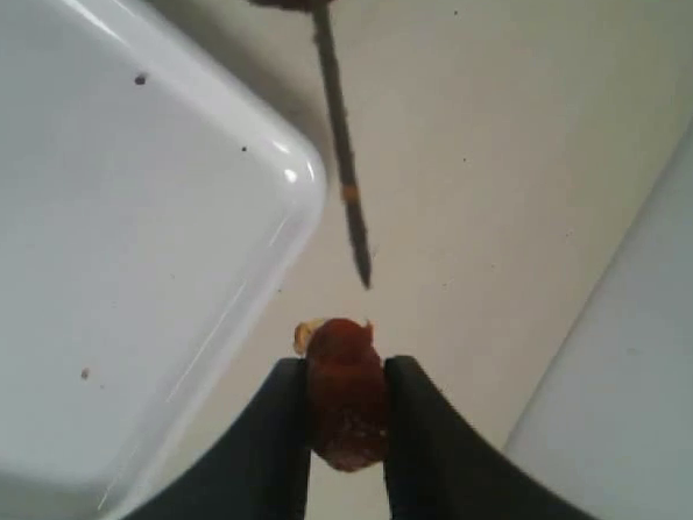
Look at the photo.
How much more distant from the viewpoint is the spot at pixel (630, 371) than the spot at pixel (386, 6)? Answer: 4.9 inches.
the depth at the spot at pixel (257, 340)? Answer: 10.9 inches.
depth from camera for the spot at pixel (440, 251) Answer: 12.7 inches.
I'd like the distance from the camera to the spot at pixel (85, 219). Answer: 8.4 inches.
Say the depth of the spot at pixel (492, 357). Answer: 15.1 inches.
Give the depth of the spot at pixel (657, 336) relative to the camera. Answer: 14.7 inches.
